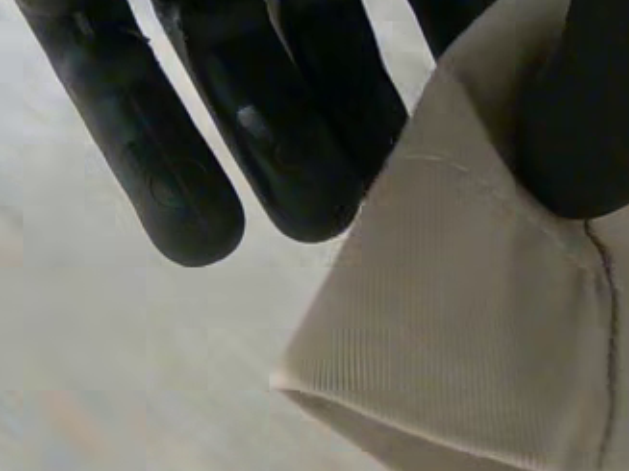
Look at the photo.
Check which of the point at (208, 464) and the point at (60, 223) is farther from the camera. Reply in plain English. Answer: Of the point at (208, 464) and the point at (60, 223), the more remote from the camera is the point at (60, 223).
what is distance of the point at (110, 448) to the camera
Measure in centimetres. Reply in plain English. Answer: The depth of the point at (110, 448) is 56.9 cm.
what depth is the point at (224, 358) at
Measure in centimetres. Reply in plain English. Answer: From where the picture was taken, the point at (224, 358) is about 57.3 cm away.
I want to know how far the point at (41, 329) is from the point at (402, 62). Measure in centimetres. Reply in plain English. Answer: The Euclidean distance from the point at (41, 329) to the point at (402, 62) measures 35.8 cm.
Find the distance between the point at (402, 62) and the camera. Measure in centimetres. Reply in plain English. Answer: The point at (402, 62) lies at roughly 62.4 cm from the camera.
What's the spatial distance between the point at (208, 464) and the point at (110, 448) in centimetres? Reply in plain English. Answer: The 3D distance between the point at (208, 464) and the point at (110, 448) comes to 7.6 cm.
